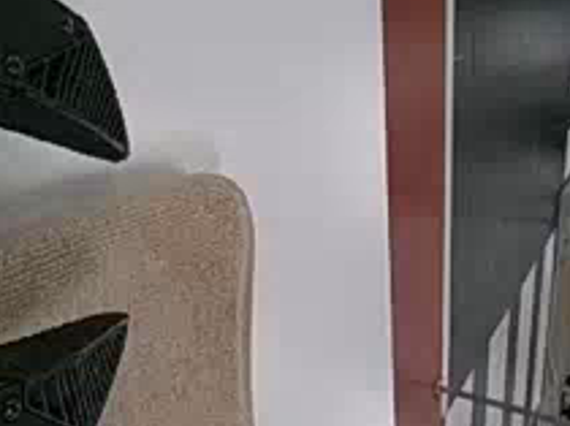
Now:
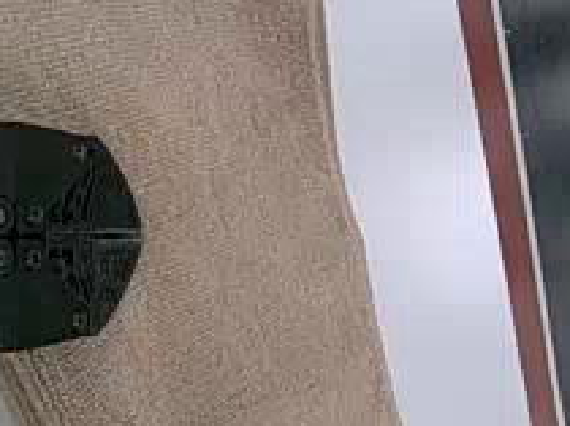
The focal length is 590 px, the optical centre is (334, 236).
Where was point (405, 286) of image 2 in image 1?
[254, 51]
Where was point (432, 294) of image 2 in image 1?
[289, 77]
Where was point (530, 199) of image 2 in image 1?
[452, 124]
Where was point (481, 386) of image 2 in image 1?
[337, 207]
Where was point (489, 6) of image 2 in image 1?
out of view
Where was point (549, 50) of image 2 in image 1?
out of view
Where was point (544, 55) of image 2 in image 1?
out of view
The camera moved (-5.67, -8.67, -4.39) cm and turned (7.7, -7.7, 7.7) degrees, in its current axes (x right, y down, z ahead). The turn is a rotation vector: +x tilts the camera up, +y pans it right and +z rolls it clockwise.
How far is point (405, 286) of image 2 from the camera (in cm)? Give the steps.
In image 1: (254, 51)
Lens distortion: small
Without the rotation = (254, 51) rotated by (-7.7, 7.7, -7.7) degrees = (317, 143)
Disparity in y = 143 - 286 = -143 px
Pixels from centre = 143 - 236 = -93 px
Depth = (focal length * move down - pixels from centre * move ahead) / disparity = (590 * (-8.67) - (-93) * (-4.39)) / (-143) = (-5115.3 - 408.27) / (-143) = -5523.57 / (-143) = 38.6 cm
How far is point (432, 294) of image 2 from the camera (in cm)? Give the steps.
In image 1: (289, 77)
Lens distortion: small
Without the rotation = (289, 77) rotated by (-7.7, 7.7, -7.7) degrees = (353, 162)
Disparity in y = 162 - 294 = -132 px
Pixels from centre = 162 - 236 = -74 px
Depth = (focal length * move down - pixels from centre * move ahead) / disparity = (590 * (-8.67) - (-74) * (-4.39)) / (-132) = (-5115.3 - 324.86) / (-132) = -5440.16 / (-132) = 41.2 cm
